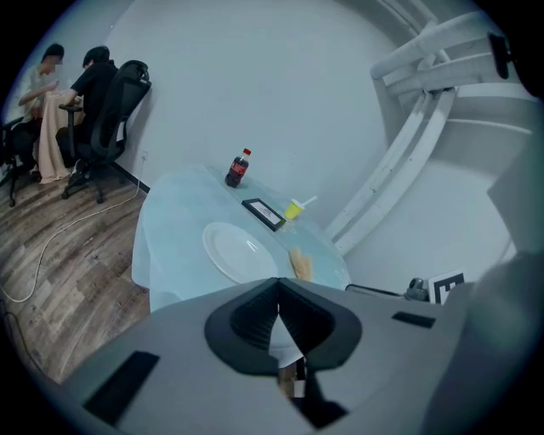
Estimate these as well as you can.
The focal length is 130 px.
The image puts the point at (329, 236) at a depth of 0.764 m.
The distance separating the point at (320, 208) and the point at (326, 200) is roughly 0.089 m.
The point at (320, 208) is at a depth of 1.066 m.
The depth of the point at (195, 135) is 0.783 m.
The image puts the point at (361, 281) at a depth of 0.615 m.
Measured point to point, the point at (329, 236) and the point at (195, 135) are 1.195 m apart.
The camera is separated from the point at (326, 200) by 1.036 m.
